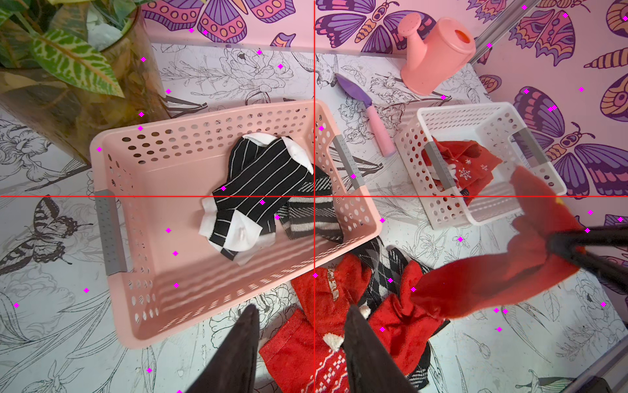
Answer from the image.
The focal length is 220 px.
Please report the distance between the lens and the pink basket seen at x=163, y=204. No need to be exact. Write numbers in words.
thirty-one centimetres
